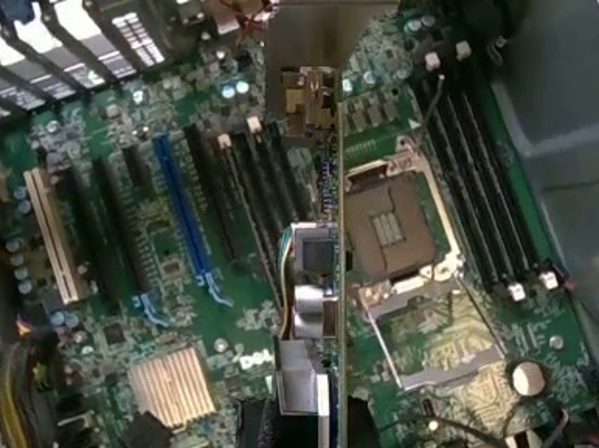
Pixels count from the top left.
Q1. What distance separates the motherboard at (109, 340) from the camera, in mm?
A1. Somewhere near 377 millimetres.

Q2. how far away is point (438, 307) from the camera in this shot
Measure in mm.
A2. 385 millimetres.

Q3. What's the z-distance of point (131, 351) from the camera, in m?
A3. Looks like 0.379 metres.

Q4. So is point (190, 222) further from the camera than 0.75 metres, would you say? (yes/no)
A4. no

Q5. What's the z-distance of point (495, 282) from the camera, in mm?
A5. Approximately 381 millimetres.

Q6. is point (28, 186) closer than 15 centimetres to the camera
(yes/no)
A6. no

